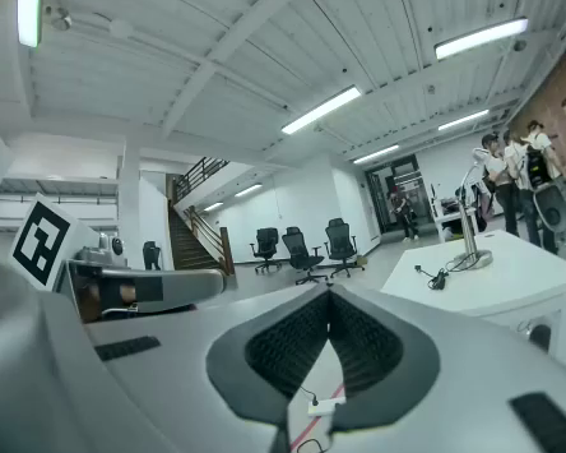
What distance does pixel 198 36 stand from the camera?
4.155 feet

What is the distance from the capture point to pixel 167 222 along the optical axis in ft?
14.627

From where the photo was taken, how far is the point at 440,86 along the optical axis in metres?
1.954

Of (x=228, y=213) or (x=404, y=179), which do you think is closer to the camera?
(x=404, y=179)

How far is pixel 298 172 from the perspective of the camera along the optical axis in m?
4.818

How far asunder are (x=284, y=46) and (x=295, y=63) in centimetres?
26.7

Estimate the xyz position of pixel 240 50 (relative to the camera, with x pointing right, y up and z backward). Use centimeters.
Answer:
(-54.5, 175.4, -151.2)

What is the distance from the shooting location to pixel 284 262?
533.3 centimetres

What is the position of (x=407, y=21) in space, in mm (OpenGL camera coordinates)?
(1170, 2107, -1006)

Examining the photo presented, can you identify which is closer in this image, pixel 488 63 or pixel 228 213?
pixel 488 63

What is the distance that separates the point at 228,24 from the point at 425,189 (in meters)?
5.229

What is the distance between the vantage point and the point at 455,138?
3375 millimetres

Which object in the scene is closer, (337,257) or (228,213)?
(337,257)

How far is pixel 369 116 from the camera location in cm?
298.6

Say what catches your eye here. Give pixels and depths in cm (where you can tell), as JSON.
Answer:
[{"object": "dark cable", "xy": [435, 280]}, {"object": "desk lamp", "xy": [469, 234], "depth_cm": 49.3}]

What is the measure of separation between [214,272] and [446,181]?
5.635m

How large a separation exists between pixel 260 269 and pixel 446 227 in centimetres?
451.2

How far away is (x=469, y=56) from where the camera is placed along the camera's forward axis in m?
1.145
